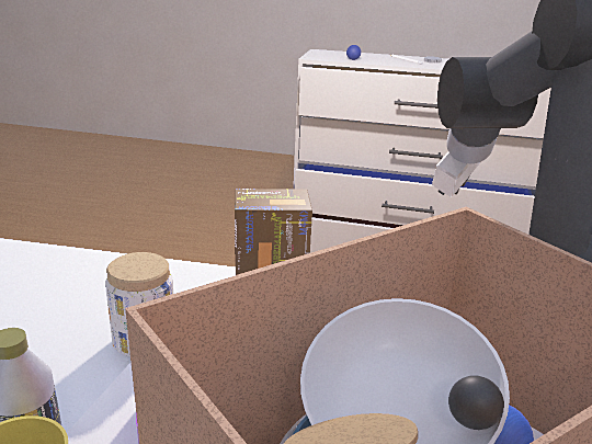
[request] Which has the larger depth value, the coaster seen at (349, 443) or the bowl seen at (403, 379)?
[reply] the bowl
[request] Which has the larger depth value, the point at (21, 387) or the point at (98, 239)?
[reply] the point at (98, 239)
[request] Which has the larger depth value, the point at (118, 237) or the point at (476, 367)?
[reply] the point at (118, 237)
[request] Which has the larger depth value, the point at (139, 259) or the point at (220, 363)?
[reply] the point at (139, 259)
